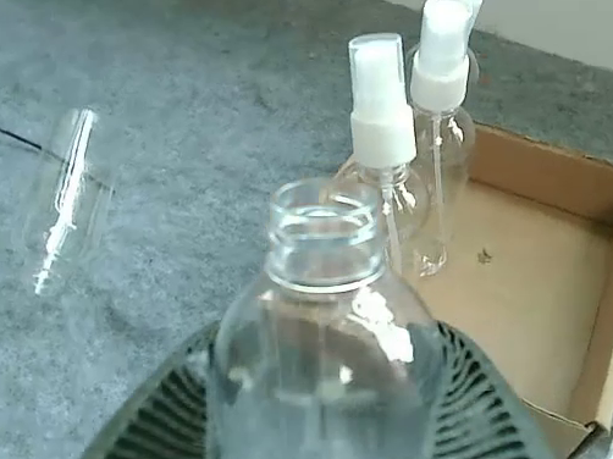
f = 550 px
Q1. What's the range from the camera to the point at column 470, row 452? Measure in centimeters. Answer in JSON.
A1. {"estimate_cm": 8.6}

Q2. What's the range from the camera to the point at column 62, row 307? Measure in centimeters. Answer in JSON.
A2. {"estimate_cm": 29.2}

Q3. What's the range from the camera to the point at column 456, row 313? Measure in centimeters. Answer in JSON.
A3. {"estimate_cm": 27.7}

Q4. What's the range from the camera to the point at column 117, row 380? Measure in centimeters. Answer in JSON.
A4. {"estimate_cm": 26.4}

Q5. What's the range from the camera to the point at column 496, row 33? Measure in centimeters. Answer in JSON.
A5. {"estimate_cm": 45.9}

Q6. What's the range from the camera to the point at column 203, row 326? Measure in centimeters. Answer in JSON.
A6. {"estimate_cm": 28.1}

